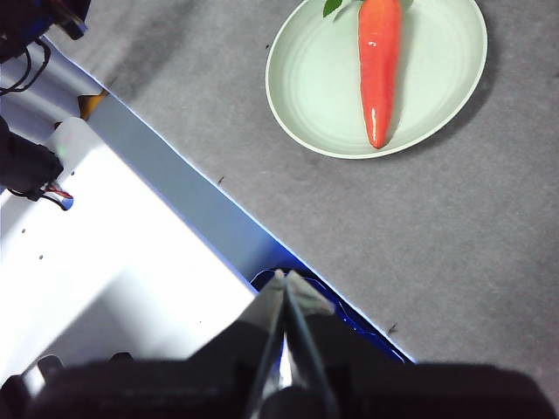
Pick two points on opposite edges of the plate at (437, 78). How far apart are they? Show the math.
Real size ≈ 19.6 cm
Edge pixels: (265, 79), (479, 79)
Size in pixels = 479 − 265 = 214 px
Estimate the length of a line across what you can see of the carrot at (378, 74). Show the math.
Real size ≈ 3.2 cm
Edge pixels: (360, 73), (395, 75)
Size in pixels = √((395 − 360)² + (75 − 73)²) = 35 px
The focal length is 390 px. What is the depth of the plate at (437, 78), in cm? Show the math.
Distance from the camera = focal length × real size ÷ size in pixels = 390 × 19.6 ÷ 214 = 35.7 cm
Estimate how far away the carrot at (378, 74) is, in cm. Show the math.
Distance from the camera = focal length × real size ÷ size in pixels = 390 × 3.2 ÷ 35 = 35.7 cm
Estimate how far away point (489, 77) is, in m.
0.343
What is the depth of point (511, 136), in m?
0.324
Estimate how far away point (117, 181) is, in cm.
46.0
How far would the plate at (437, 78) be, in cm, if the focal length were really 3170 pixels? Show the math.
Distance from the camera = focal length × real size ÷ size in pixels = 3170 × 19.6 ÷ 214 = 290.3 cm
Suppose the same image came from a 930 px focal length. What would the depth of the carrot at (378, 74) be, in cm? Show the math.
Distance from the camera = focal length × real size ÷ size in pixels = 930 × 3.2 ÷ 35 = 85.0 cm
